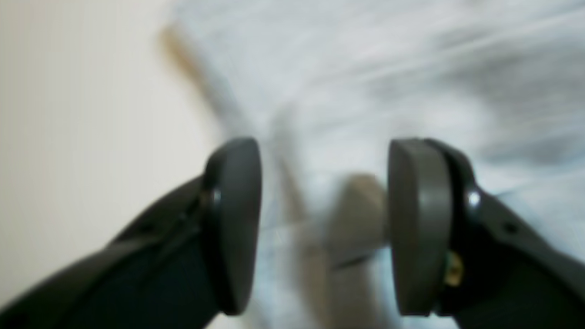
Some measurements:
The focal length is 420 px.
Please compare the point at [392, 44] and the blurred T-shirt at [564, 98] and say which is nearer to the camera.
the blurred T-shirt at [564, 98]
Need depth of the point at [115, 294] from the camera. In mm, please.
68 mm
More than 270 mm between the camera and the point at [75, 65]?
no
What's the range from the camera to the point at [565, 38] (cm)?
11.7 cm
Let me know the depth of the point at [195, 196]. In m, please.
0.095 m
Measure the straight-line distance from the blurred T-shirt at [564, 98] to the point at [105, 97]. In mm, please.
177 mm
